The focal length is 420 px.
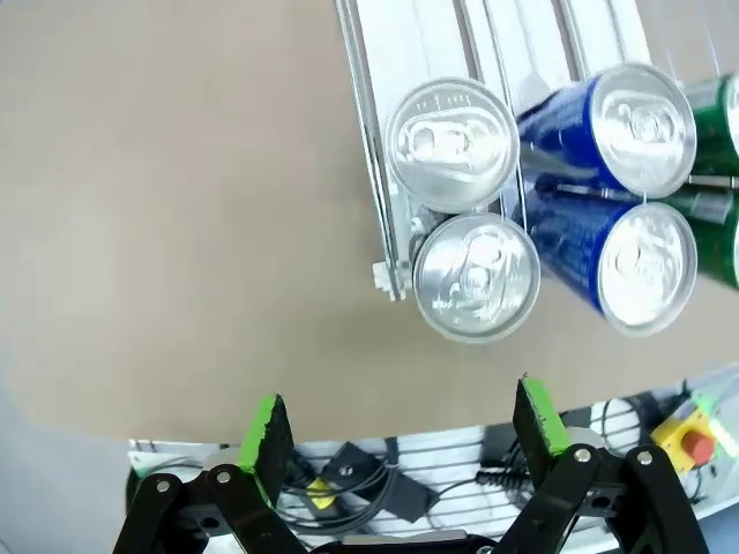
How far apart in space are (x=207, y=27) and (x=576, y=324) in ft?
1.182

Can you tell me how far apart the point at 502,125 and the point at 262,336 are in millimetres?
236

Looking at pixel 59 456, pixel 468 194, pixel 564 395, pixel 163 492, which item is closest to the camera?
pixel 163 492

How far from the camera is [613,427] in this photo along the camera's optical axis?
1.556 ft

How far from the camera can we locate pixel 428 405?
1.042 ft

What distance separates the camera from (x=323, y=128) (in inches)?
10.69

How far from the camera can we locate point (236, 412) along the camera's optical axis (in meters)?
0.333

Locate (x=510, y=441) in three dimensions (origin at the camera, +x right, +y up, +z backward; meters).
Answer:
(0.176, -0.197, -0.474)

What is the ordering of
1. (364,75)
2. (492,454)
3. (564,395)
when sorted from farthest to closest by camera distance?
(492,454), (564,395), (364,75)

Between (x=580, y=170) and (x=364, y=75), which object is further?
(x=364, y=75)

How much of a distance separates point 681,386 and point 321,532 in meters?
0.535

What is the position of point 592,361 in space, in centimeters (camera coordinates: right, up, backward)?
(18.0, -6.4, -30.0)

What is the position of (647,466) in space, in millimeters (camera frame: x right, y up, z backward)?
(68, -45, -79)

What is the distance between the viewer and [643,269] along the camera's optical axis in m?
0.139

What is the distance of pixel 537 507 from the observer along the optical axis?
0.246ft

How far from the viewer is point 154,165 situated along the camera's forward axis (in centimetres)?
28.6

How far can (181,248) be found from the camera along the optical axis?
0.300m

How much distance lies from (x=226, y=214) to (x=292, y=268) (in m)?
0.063

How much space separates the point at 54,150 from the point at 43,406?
0.285 meters

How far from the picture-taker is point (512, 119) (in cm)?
14.6

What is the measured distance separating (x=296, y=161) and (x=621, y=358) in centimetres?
29.7

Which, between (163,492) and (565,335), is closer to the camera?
(163,492)
